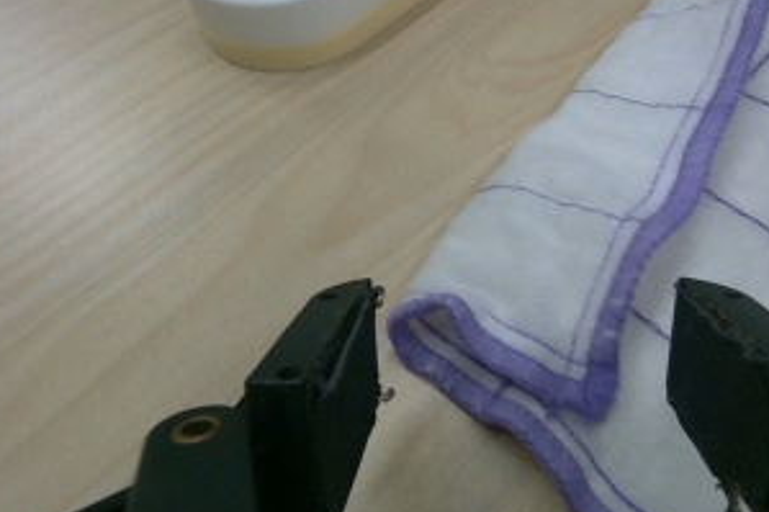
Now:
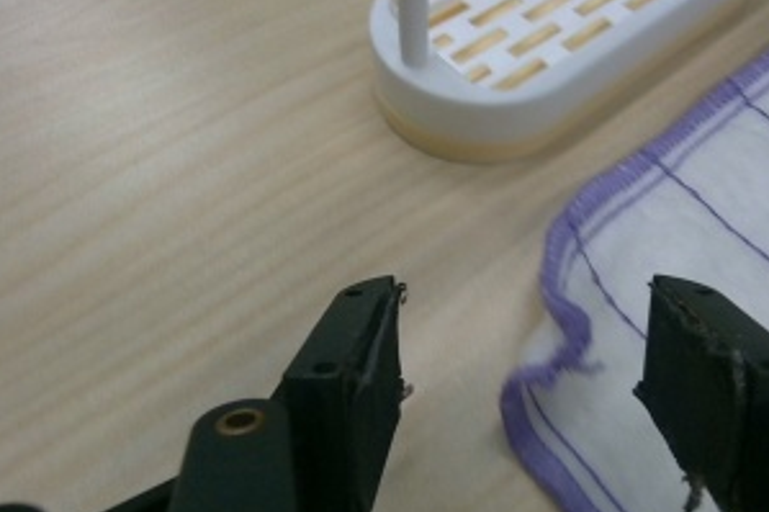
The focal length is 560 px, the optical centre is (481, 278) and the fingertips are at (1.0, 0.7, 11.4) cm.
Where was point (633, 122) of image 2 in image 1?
[439, 19]
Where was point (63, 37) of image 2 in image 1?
out of view
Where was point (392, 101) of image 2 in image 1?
[206, 24]
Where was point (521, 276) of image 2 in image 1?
[332, 153]
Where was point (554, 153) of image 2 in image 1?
[364, 54]
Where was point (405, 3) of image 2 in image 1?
out of view
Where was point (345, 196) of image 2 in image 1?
[174, 112]
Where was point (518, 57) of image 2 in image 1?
out of view
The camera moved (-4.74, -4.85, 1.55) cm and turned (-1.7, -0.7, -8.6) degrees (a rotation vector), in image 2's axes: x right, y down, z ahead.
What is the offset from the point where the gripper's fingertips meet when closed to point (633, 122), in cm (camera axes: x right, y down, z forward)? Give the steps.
Match in image 1: (439, 19)
Lens distortion: small
Corrected for the turn = (439, 19) rotated by (1.7, 0.7, 8.6) degrees = (486, -4)
Disparity in x = 486 − 633 = -147 px
Pixels from centre = 486 − 481 = 5 px
Depth = (focal length × move right − pixels from centre × move ahead) ÷ disparity = (560 × (-4.74) − 5 × 1.55) ÷ (-147) = (-2654.4 − 7.75) ÷ (-147) = -2662.15 ÷ (-147) = 18.1 cm
Right of the camera = (x − centre x) × depth ÷ focal length = (633 − 481) × 18.1 ÷ 560 = 4.9 cm
Down from the camera = (y − centre y) × depth ÷ focal length = (122 − 278) × 18.1 ÷ 560 = -5.0 cm
From the fingertips = (right, down, depth) − fingertips = (4.9, -5.0, 18.1) − (1.0, 0.7, 11.4) = (3.9, -5.7, 6.7) cm
Would the fingertips close on that exact spot? no
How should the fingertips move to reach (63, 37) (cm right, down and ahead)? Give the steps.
Match in image 1: out of view, so can't triangulate
Depth by eye ≈ 18.5 cm
Right of the camera ≈ -14.0 cm
Down from the camera ≈ -8.1 cm
From the fingertips = (right, down, depth) − fingertips = (-14.0, -8.1, 18.5) − (1.0, 0.7, 11.4) = (-15.0, -8.8, 7.1) cm
Would the fingertips close on that exact spot? no
